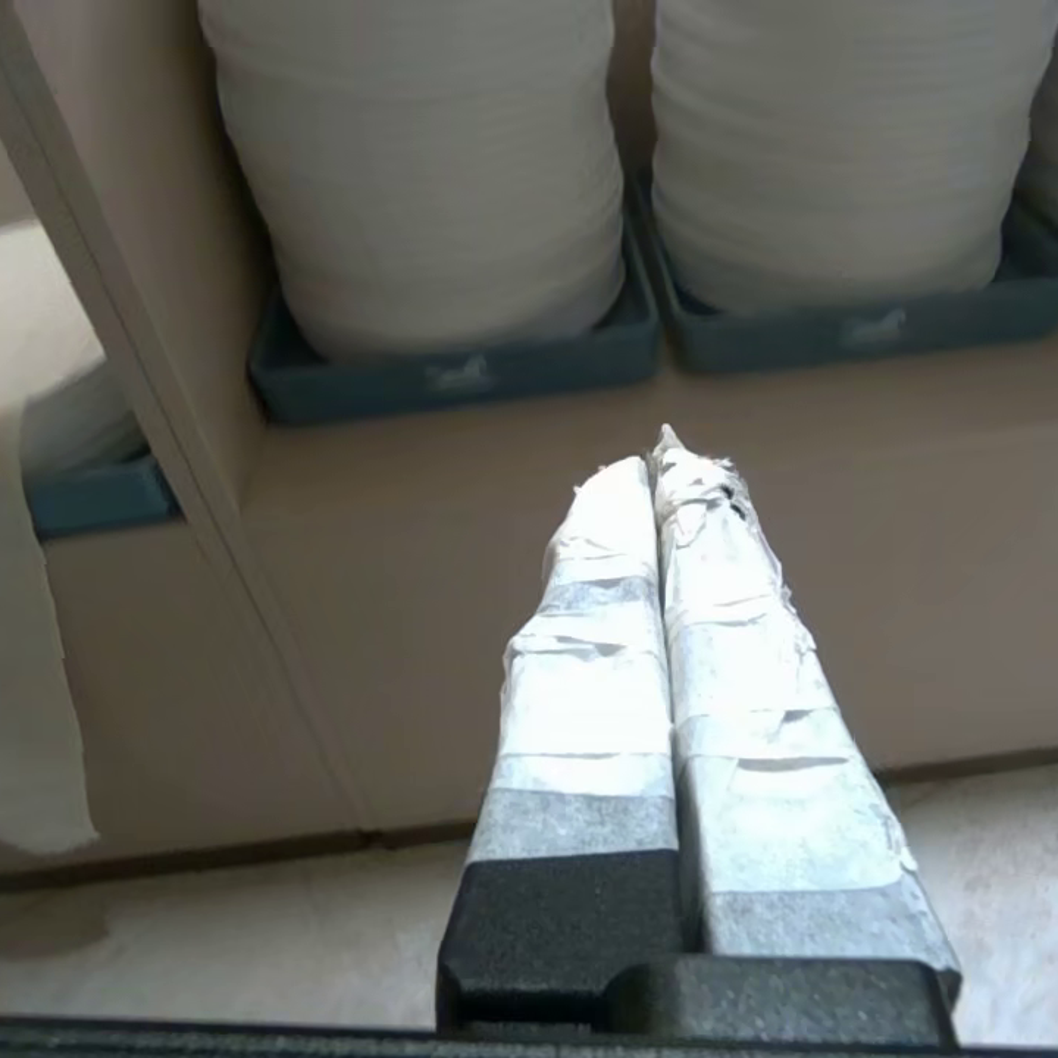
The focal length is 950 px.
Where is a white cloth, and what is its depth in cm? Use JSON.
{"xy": [418, 115], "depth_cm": 49.6}
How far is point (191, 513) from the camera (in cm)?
53.5
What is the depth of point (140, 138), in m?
0.464
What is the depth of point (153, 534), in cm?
54.4
